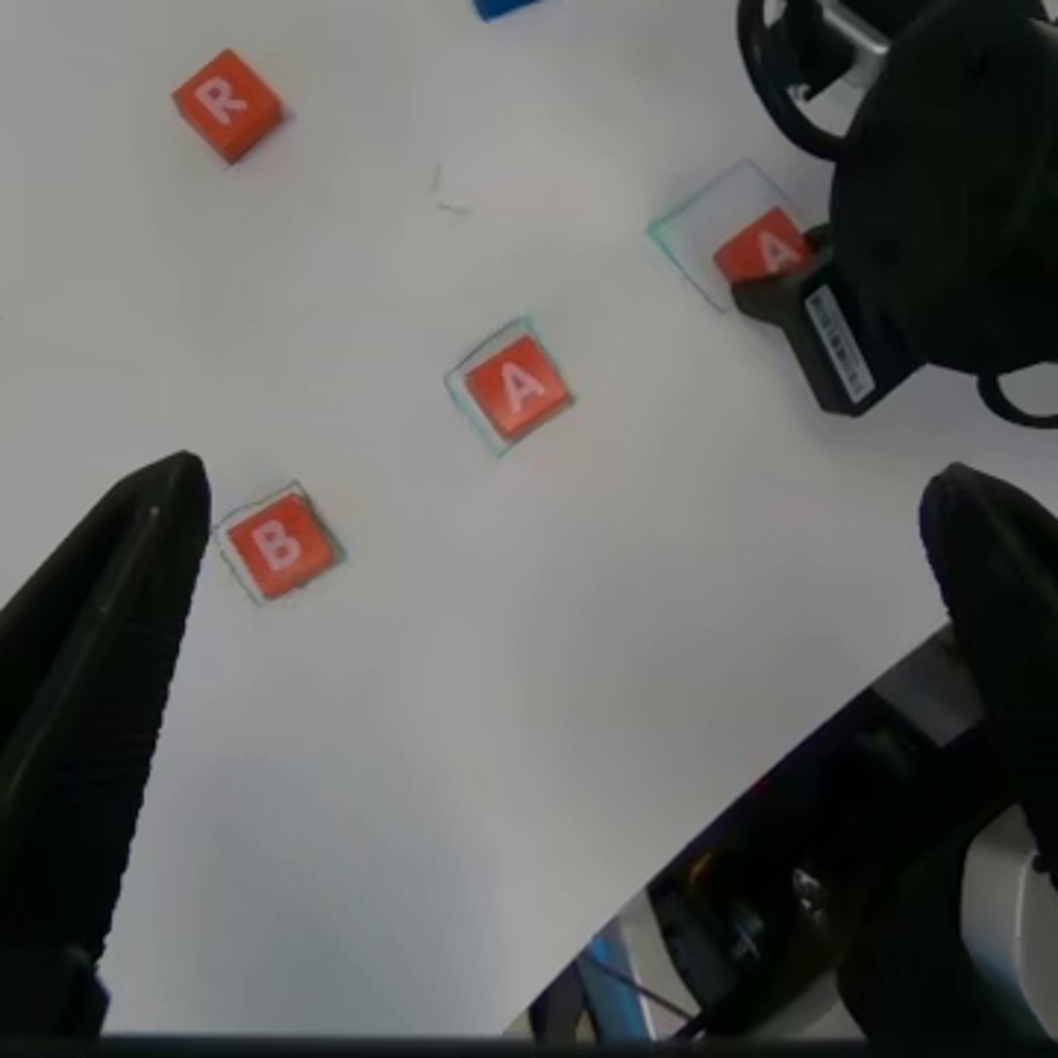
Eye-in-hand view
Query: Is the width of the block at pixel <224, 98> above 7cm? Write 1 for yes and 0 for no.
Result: 0
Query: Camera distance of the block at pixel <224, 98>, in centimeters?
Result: Approximately 36.3cm.
